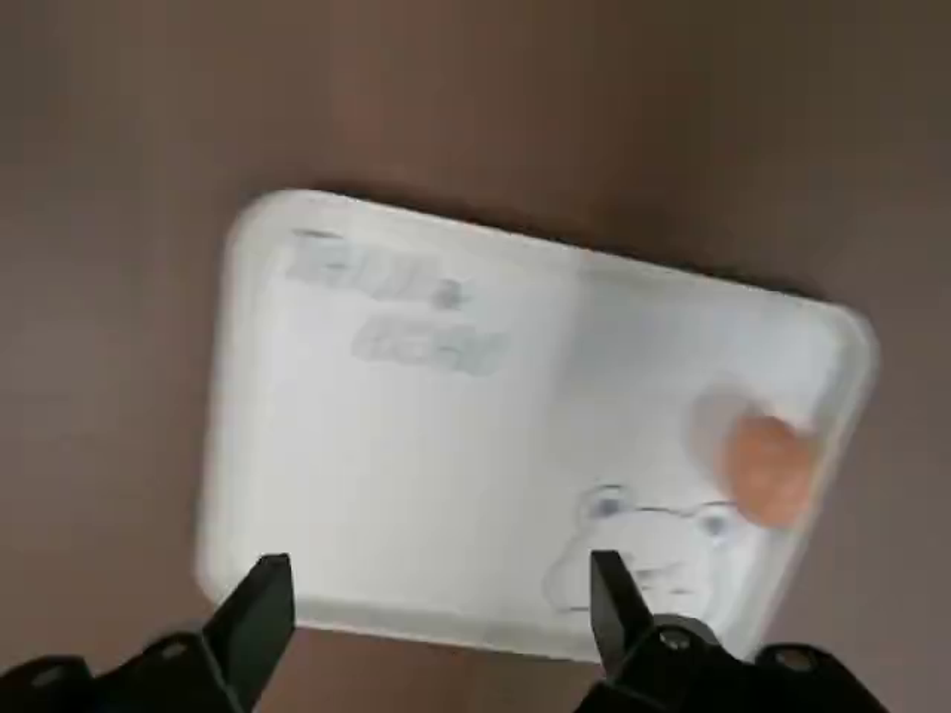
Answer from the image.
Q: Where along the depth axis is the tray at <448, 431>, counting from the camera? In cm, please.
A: 29.0
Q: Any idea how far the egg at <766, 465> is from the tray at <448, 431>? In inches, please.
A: 6.1
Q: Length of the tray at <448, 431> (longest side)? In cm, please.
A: 33.0
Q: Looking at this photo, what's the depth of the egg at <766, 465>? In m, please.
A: 0.277
